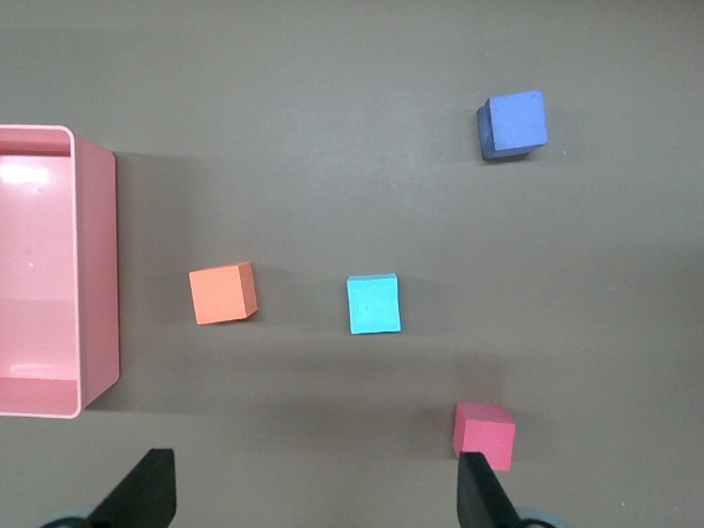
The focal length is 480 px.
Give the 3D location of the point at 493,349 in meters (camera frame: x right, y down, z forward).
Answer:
(0.179, 0.109, 0.607)

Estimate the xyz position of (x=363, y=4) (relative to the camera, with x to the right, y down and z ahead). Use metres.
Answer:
(0.013, -0.312, 0.584)

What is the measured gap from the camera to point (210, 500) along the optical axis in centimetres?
63.5

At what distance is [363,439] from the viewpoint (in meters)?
0.62

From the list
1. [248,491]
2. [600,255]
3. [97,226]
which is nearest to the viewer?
[97,226]

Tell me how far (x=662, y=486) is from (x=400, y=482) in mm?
341

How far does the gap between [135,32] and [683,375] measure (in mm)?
809

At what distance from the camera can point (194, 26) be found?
59.3 centimetres

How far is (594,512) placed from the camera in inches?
24.27

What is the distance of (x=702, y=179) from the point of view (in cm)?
58.3

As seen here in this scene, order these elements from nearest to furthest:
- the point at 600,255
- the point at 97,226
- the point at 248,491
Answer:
the point at 97,226, the point at 600,255, the point at 248,491

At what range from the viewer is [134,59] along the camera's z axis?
0.60m

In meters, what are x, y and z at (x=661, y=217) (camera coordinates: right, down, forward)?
(0.379, -0.057, 0.588)

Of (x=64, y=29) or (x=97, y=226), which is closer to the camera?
(x=97, y=226)

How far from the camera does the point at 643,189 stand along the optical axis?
0.59 meters

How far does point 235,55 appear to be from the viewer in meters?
0.59

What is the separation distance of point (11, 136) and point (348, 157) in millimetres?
379

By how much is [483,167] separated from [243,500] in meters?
0.54

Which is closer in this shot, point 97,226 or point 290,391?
point 97,226

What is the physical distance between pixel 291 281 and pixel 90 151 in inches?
10.77

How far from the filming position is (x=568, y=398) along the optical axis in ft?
1.99

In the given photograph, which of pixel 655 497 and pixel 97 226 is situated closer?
pixel 97 226

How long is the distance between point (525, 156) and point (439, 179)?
107 millimetres
